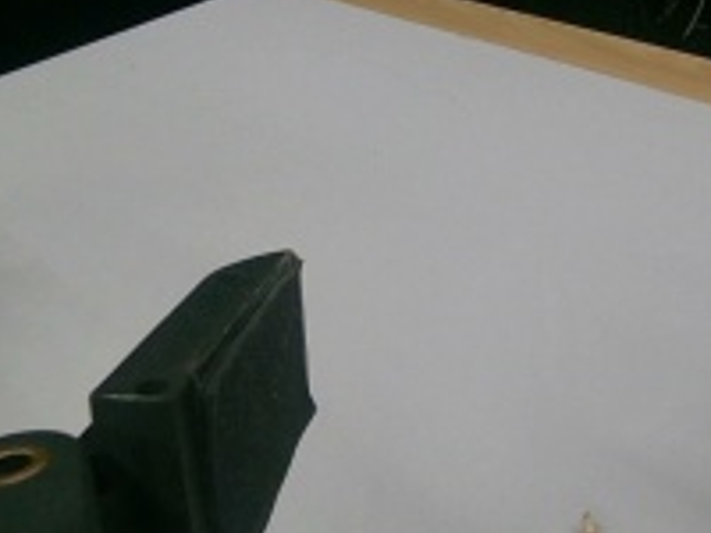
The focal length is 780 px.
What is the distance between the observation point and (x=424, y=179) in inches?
14.47

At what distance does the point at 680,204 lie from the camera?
325mm

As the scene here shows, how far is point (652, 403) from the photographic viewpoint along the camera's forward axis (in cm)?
24.0

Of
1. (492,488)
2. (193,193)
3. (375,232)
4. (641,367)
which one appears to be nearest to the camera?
(492,488)

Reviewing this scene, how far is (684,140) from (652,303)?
0.430ft

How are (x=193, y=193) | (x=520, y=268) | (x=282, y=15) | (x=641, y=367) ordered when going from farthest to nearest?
(x=282, y=15)
(x=193, y=193)
(x=520, y=268)
(x=641, y=367)

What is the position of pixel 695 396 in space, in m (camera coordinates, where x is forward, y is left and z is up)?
(0.238, -0.111, -0.043)

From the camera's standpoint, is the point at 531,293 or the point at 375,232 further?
the point at 375,232

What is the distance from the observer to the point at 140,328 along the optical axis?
1.010 feet

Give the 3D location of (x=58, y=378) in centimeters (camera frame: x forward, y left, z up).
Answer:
(29.3, 10.3, -4.0)

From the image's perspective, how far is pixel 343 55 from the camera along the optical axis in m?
0.498

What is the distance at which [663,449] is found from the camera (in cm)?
22.5

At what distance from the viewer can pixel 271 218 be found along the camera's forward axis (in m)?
0.359

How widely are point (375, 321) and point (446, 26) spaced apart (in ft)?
1.133

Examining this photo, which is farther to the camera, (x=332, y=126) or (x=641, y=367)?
(x=332, y=126)

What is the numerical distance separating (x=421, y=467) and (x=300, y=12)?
408mm

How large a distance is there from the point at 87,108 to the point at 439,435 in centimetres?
32.0

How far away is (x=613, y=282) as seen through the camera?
29.0 cm

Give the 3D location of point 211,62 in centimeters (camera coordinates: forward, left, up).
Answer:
(50.7, 8.6, 12.7)

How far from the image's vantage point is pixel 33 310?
0.326 metres

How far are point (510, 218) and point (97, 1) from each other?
28.58 inches

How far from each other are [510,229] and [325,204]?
87 millimetres
